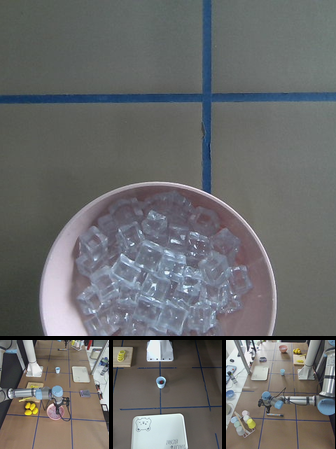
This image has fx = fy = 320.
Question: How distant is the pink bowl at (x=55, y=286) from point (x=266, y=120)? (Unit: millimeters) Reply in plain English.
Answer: Close to 281 millimeters.

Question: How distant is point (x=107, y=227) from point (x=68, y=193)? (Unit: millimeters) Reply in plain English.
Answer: Close to 88 millimeters.

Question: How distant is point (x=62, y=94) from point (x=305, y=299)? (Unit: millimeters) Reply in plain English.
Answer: Close to 368 millimeters.

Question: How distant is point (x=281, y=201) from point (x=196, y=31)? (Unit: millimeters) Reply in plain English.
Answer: Close to 222 millimeters.

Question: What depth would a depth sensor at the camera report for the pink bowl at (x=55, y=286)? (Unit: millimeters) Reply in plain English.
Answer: I'd estimate 299 millimeters.

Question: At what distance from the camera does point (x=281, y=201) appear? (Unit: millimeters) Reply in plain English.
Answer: It's 369 millimeters away.

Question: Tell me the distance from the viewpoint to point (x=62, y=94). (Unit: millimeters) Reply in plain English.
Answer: It's 385 millimeters away.

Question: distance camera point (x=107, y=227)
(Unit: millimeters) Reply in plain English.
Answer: It's 322 millimeters away.

